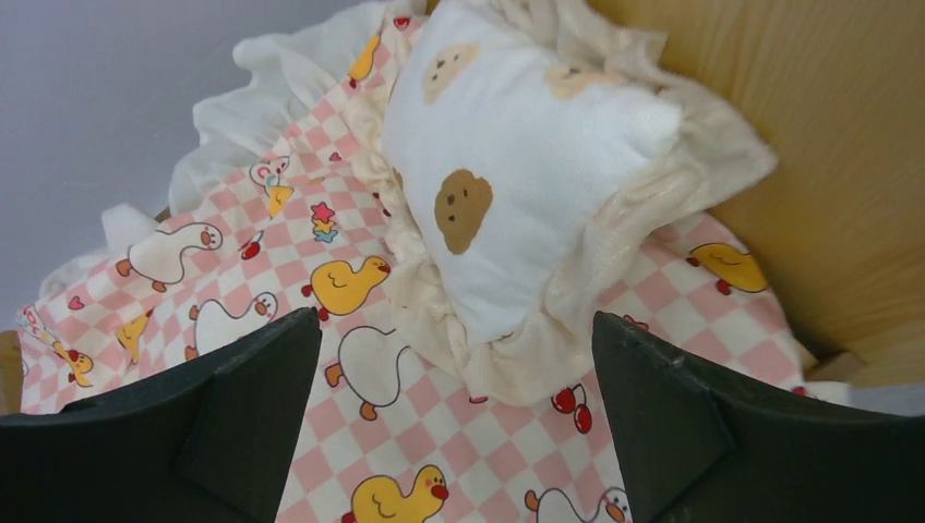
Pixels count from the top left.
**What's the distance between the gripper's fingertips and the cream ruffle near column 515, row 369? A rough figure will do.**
Approximately 0.08 meters

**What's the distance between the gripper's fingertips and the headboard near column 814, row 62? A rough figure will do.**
Approximately 0.13 meters

